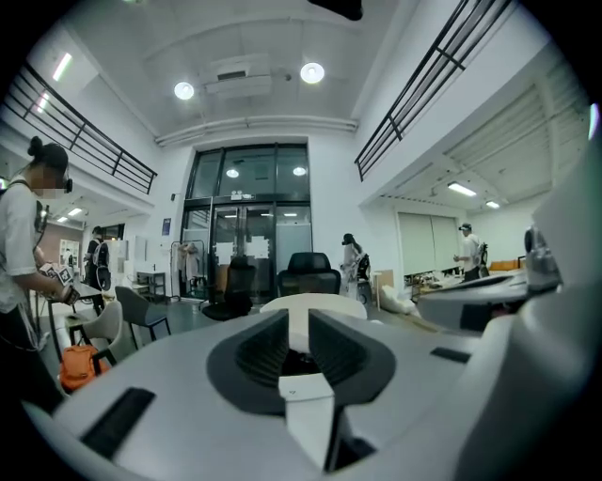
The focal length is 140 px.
Question: Farther one, the round table seen at (316, 302) or pixel (231, 152)?
[a] the round table seen at (316, 302)
[b] pixel (231, 152)
Answer: [b] pixel (231, 152)

Question: At what distance from the camera does pixel (346, 182) appear?
[a] 22.4 ft
[b] 5.4 ft
[c] 11.0 ft
Answer: [c] 11.0 ft

Question: Which one is closer to the lens, pixel (211, 160) or pixel (364, 135), in this image?
[a] pixel (211, 160)
[b] pixel (364, 135)
Answer: [b] pixel (364, 135)

Question: Checking: how far is pixel (199, 296) from my camera right now?
[a] 10.1 ft
[b] 4.8 ft
Answer: [a] 10.1 ft

Question: Range to pixel (369, 179)?
[a] 14.2 ft
[b] 6.0 ft
[c] 9.2 ft
Answer: [c] 9.2 ft

